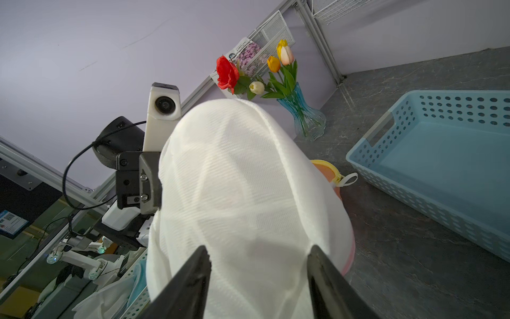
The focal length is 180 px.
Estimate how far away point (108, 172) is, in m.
0.602
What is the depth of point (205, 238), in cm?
11.1
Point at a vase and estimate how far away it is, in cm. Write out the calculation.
Pixel: (309, 117)
Edge pixels: (287, 96), (320, 136)
Size in the image = sqrt((320 - 287)^2 + (136 - 96)^2) = 52 px
Physical size ≈ 18.7 cm
Depth = focal length * physical size / size in the image = 180 * 18.7 / 52 = 64.7 cm
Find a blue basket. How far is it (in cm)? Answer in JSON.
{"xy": [438, 161], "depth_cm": 35.2}
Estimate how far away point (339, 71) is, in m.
0.835
